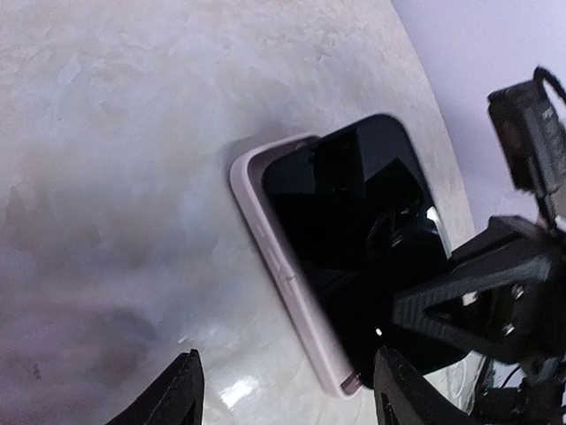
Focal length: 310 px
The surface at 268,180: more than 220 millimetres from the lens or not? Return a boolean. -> false
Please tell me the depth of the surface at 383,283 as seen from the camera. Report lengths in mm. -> Looks like 140 millimetres.
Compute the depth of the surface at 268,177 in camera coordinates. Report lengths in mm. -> Around 140 millimetres.
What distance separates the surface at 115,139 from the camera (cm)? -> About 11.2 centimetres from the camera.
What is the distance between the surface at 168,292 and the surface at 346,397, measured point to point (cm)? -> That's roughly 12.7 centimetres.
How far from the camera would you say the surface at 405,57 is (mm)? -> 396 millimetres, roughly.
